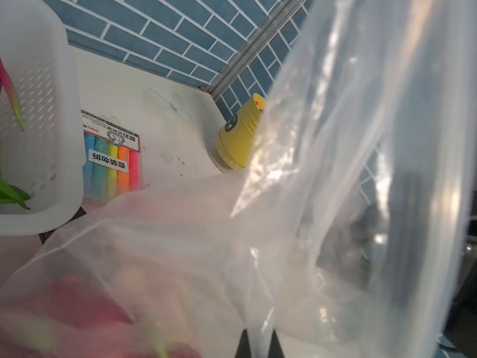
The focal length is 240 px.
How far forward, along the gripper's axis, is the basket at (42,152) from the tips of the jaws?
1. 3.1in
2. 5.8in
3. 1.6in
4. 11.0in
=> 2.
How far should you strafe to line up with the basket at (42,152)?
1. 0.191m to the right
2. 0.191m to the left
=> 2.
